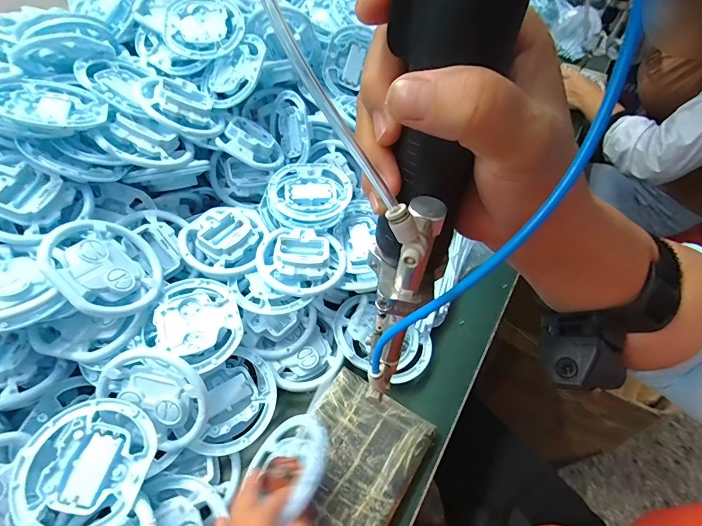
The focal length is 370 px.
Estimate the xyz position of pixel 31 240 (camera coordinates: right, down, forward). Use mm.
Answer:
(-312, -22, 364)

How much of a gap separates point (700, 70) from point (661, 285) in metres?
0.788

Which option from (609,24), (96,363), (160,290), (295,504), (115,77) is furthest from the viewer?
(609,24)

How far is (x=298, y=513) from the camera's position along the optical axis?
0.945ft

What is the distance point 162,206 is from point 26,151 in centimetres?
13.5

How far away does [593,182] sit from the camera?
992mm

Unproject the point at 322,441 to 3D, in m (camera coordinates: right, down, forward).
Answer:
(-0.025, 0.158, 0.329)

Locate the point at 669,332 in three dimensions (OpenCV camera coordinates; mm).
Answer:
(189, 41, 221)

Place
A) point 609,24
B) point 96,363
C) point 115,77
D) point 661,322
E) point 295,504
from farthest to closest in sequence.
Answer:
1. point 609,24
2. point 115,77
3. point 96,363
4. point 295,504
5. point 661,322

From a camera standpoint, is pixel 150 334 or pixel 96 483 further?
pixel 150 334

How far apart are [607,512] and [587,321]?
1220 mm

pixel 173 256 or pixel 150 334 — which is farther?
pixel 173 256

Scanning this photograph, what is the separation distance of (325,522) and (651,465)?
128.0cm

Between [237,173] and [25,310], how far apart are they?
0.277 meters

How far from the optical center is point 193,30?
0.488m

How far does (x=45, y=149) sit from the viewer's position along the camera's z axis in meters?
0.383

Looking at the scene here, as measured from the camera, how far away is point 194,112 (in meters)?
0.455

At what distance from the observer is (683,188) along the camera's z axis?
2.855 feet

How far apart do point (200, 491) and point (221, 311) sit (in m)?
0.166

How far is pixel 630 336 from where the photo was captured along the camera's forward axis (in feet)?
0.764

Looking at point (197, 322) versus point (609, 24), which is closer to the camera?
point (197, 322)

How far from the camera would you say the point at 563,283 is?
0.679 ft

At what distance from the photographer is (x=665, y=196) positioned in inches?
35.13
